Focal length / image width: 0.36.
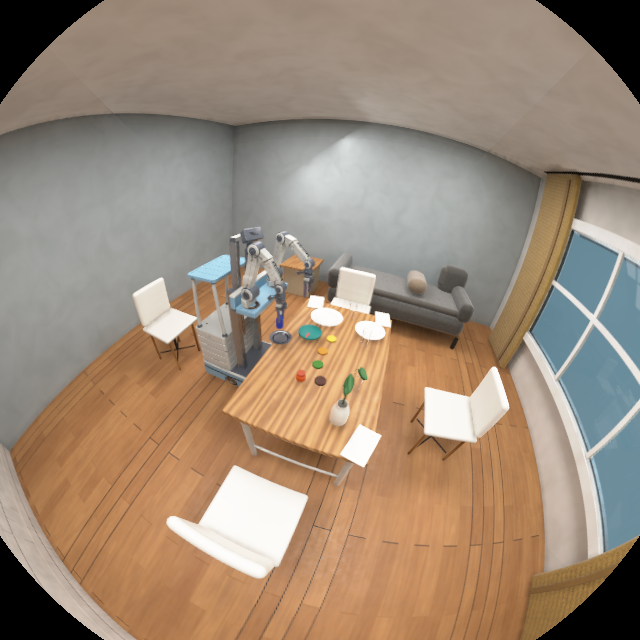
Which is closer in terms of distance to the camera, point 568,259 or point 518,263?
point 568,259

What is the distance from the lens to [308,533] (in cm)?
113.1

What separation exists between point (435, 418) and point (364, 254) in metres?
2.993

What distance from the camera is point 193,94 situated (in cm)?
140.5

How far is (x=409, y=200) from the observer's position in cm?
312.4

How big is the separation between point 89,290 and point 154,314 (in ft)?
3.464

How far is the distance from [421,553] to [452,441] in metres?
1.132

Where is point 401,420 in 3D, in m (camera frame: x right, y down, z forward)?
(0.790, 0.974, 2.018)

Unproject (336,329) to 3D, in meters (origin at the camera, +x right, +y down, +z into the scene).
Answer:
(0.135, 0.078, 1.895)

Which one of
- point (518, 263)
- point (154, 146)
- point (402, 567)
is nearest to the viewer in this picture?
point (402, 567)

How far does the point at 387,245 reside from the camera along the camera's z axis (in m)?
3.633

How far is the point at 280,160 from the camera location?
10.995 feet

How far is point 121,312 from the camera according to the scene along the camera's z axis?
2.380 m

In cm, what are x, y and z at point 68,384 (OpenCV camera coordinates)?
(-313.3, 80.3, 158.2)

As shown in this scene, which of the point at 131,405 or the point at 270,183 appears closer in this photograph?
the point at 131,405

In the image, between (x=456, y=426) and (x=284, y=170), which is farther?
(x=284, y=170)

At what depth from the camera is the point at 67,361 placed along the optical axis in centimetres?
158.1

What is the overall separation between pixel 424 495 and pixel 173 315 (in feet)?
9.908

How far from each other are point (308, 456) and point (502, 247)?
409.3 centimetres

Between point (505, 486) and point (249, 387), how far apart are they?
249.1 centimetres

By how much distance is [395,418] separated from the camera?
203.6 cm

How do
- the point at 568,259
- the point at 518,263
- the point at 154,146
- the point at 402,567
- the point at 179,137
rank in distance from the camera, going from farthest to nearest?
the point at 518,263, the point at 179,137, the point at 154,146, the point at 568,259, the point at 402,567

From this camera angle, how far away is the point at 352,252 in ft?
12.780
